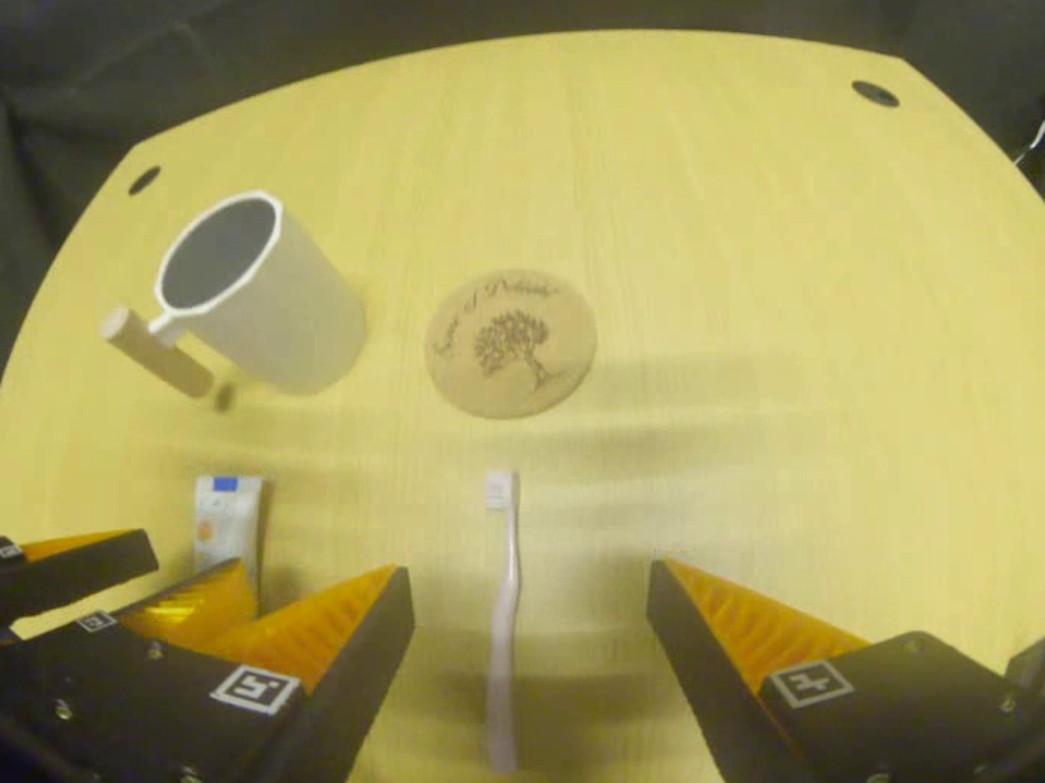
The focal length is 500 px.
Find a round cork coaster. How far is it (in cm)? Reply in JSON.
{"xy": [524, 370], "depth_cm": 24.2}
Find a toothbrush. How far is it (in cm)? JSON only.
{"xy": [504, 487], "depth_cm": 21.2}
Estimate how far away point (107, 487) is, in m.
0.264
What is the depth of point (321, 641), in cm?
9.9
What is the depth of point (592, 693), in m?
0.174
